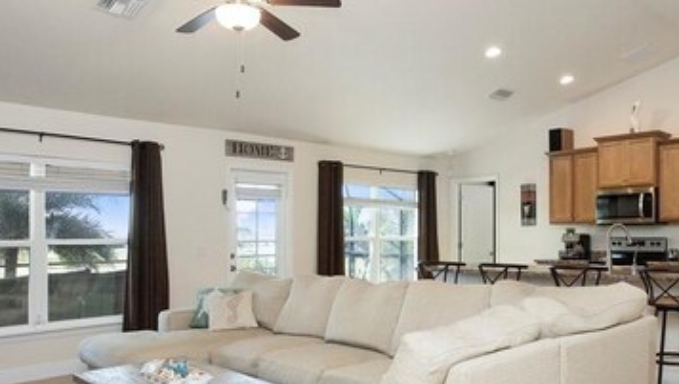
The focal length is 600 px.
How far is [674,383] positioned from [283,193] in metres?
4.71

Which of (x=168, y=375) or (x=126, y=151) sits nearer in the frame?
(x=168, y=375)

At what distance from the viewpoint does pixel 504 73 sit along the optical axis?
618 centimetres

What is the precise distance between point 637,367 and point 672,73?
4.90 m

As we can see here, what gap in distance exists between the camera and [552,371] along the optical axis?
7.37ft

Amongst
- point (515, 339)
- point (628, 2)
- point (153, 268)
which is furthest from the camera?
point (153, 268)

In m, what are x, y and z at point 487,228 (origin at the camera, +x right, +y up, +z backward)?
(2.13, -0.52, -8.41)

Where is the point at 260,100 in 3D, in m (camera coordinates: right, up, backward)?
(-0.73, 0.87, -6.11)

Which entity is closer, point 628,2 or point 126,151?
point 628,2

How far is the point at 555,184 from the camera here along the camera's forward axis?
24.2 feet

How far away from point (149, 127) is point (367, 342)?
11.4 feet

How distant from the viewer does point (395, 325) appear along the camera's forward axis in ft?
12.8

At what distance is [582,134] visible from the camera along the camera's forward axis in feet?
24.1

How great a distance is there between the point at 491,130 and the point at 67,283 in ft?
17.1

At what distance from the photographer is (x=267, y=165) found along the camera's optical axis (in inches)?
282

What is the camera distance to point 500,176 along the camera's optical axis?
8.20 metres

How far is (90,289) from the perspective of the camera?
5965 mm

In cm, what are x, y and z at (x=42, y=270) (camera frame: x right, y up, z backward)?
(-254, -70, -568)

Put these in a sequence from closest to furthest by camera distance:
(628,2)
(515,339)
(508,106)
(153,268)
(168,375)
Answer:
1. (515,339)
2. (168,375)
3. (628,2)
4. (153,268)
5. (508,106)

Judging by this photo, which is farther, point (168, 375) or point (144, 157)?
point (144, 157)

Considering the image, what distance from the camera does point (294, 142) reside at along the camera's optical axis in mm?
7395

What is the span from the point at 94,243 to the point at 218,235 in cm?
120

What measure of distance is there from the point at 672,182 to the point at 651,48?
1443mm
